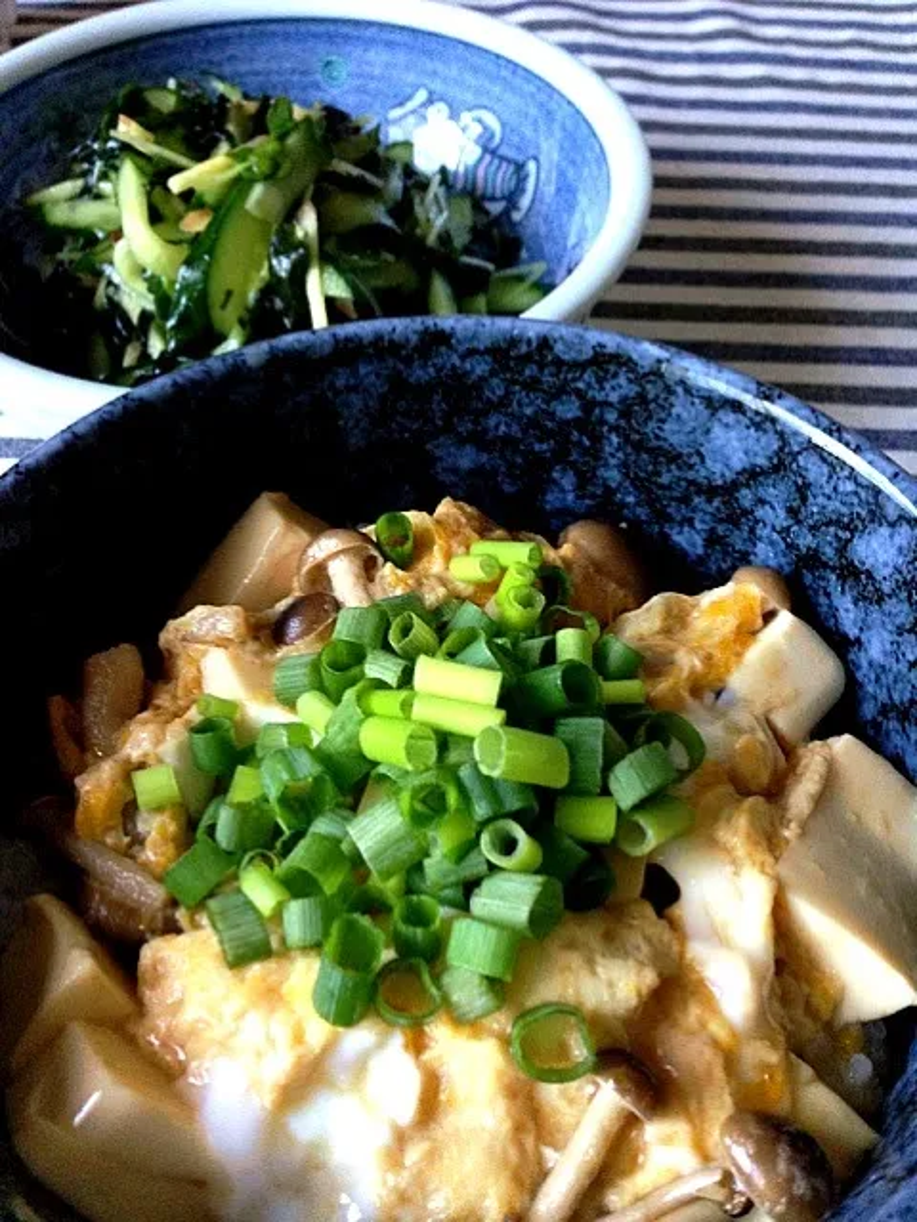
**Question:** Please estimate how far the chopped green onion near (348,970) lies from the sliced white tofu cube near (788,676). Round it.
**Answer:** Around 0.10 m

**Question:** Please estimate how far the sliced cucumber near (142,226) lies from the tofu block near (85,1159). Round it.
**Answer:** Around 0.26 m

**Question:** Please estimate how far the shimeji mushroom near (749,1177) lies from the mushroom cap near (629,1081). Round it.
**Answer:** Around 0.02 m

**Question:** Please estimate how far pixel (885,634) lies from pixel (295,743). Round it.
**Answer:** Around 0.10 m

